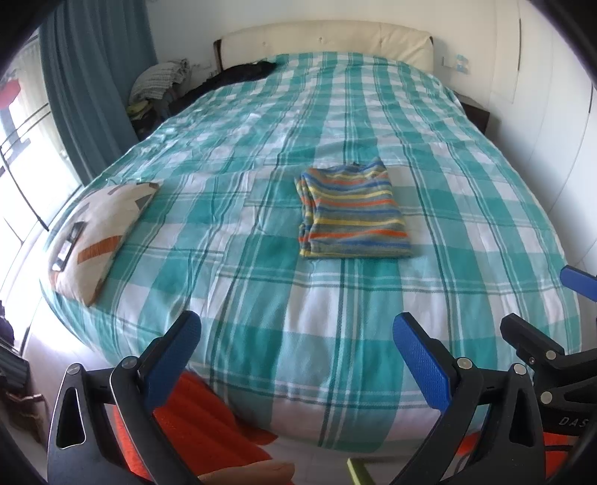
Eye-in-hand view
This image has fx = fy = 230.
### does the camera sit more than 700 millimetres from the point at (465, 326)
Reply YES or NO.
NO

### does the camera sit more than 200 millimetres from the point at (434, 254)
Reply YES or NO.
YES

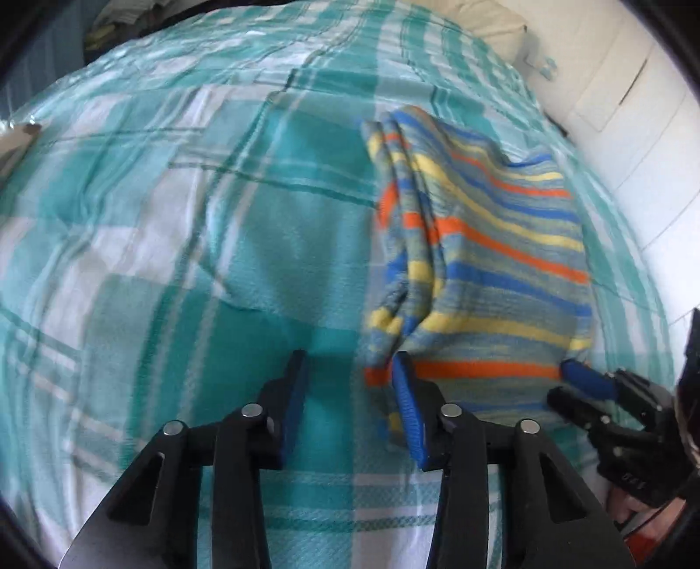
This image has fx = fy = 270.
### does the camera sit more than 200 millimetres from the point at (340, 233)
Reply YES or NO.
NO

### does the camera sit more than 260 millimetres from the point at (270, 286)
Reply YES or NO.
NO

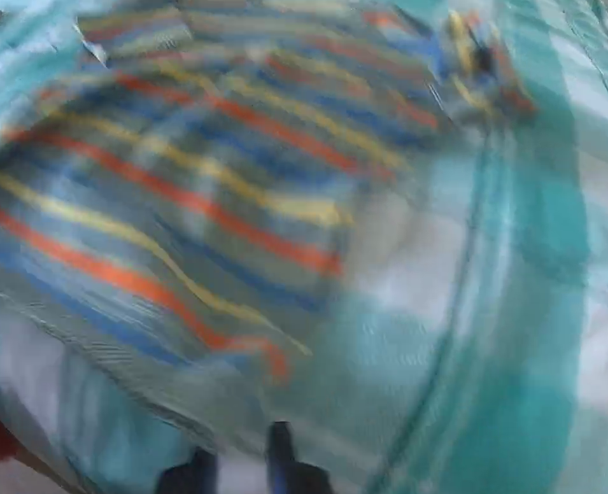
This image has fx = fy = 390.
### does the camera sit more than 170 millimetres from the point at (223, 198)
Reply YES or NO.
YES

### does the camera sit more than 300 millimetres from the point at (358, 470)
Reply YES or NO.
NO

